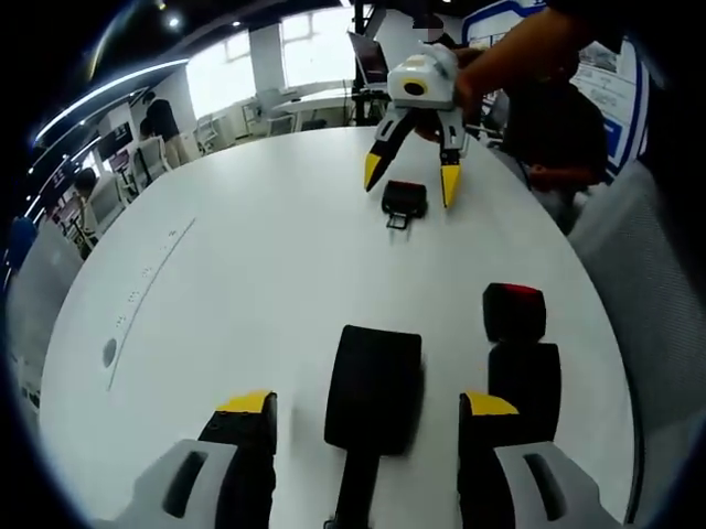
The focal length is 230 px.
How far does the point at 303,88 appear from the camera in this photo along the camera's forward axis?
2.671 m

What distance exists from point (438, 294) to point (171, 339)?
256 mm

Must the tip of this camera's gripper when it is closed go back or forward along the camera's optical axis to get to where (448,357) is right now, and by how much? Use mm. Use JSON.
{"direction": "forward", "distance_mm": 38}

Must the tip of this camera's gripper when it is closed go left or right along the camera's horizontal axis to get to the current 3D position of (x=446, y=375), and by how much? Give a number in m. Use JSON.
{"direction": "right", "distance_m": 0.053}

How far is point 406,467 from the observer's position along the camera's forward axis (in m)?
0.108

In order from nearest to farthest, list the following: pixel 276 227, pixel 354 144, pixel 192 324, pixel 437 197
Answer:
pixel 192 324, pixel 276 227, pixel 437 197, pixel 354 144

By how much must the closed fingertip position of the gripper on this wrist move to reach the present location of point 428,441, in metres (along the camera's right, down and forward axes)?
(0.037, 0.041, 0.002)

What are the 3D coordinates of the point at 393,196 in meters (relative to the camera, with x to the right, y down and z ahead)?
(0.032, -0.094, 0.242)

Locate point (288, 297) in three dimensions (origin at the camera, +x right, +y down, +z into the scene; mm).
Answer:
(-65, 12, 194)

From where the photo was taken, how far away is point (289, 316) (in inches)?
7.13

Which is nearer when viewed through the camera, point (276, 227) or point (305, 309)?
point (305, 309)

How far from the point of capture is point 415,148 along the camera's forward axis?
41.4cm

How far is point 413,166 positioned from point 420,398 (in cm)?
34.6

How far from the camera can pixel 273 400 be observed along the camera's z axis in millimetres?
102

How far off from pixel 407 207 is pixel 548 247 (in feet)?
0.613

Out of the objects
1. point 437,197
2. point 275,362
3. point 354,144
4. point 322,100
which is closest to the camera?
point 275,362

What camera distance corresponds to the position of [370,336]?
0.135 meters

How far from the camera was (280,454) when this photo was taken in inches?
4.46

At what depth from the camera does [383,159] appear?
254 mm

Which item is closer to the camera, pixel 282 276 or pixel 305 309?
pixel 305 309

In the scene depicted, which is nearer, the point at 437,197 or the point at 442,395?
the point at 442,395

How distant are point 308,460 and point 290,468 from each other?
0.047ft

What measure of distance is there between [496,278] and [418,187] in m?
0.132

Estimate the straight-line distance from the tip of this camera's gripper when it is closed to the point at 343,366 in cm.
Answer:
2.1

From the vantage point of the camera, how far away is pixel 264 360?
157 mm

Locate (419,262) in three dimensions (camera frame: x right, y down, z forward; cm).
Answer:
(5.2, -1.8, 21.1)

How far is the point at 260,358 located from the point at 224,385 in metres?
0.039
